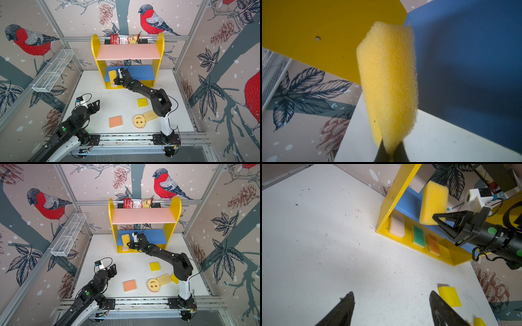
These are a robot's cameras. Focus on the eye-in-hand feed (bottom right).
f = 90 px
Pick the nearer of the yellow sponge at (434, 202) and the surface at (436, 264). the yellow sponge at (434, 202)
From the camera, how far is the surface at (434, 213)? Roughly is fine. 27 centimeters
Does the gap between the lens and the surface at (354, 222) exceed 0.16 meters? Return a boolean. true
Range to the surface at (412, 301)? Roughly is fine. 31 centimeters
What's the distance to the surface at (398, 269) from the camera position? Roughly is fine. 35 centimeters
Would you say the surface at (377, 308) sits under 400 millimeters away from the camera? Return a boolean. true
